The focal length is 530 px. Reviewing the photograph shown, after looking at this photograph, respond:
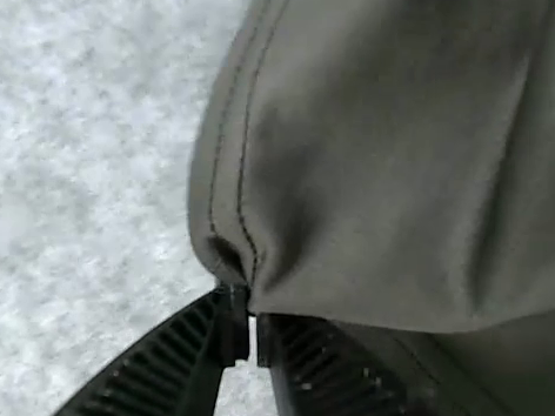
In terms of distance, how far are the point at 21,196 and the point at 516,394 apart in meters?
0.143

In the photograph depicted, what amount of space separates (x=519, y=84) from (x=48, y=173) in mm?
124

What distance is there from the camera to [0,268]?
5.80 inches

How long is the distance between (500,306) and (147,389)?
9.2cm

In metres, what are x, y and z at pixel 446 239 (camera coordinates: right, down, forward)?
(0.043, 0.008, 0.137)

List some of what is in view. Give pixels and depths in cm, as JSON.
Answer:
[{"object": "olive shirt", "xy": [427, 134], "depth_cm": 13.5}]

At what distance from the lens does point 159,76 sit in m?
0.139

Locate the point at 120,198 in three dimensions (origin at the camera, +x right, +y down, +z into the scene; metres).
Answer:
(-0.042, -0.003, 0.144)

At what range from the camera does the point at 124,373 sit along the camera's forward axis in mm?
97

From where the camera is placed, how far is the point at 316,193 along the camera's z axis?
0.436ft

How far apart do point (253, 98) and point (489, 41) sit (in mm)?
61

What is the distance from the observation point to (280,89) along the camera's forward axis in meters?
0.125

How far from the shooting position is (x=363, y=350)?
0.104 metres

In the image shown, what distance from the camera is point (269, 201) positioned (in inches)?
5.08

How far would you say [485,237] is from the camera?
0.449 feet
